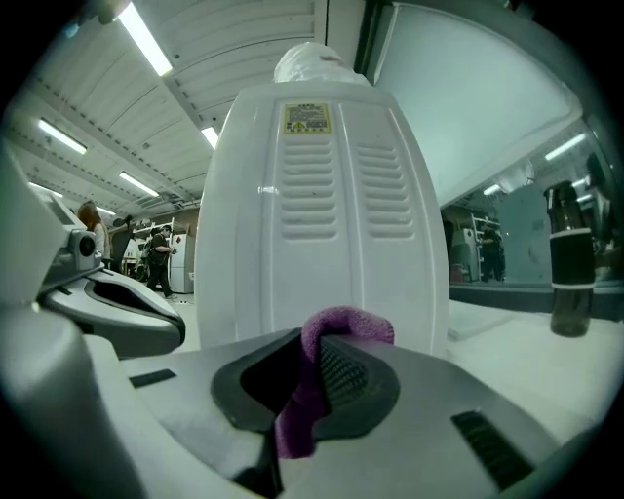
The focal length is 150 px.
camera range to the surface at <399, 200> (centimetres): 13.7
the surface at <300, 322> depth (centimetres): 12.1
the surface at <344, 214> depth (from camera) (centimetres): 13.4
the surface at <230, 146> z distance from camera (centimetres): 14.2
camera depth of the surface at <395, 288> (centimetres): 12.5
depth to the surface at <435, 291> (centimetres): 12.4
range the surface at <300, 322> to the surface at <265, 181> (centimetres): 13.8
